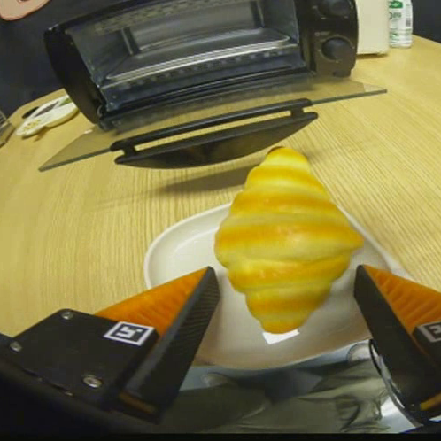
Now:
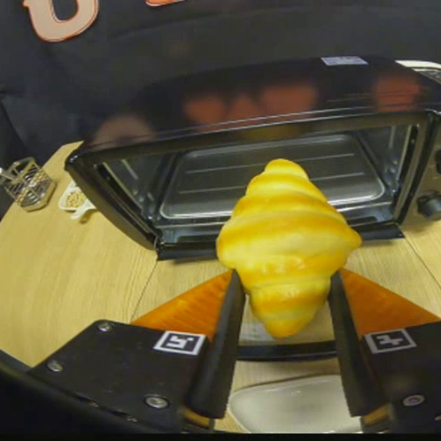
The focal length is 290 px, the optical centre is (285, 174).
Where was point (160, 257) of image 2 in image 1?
[105, 124]
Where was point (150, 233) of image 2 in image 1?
[98, 102]
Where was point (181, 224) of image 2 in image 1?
[125, 87]
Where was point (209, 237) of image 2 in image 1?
[148, 101]
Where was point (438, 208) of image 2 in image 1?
[337, 51]
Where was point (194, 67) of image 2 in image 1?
hidden
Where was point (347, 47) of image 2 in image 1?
out of view
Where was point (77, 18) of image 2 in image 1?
out of view
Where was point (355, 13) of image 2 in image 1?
out of view
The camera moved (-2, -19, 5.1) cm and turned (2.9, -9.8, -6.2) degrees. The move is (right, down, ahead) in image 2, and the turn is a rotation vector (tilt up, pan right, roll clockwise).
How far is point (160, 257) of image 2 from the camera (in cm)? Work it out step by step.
Match in image 1: (105, 124)
Lens distortion: too large to triangulate
Depth by eye ≈ 30.6 cm
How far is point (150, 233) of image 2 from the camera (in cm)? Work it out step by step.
Match in image 1: (98, 102)
Lens distortion: too large to triangulate
Depth by eye ≈ 29.9 cm
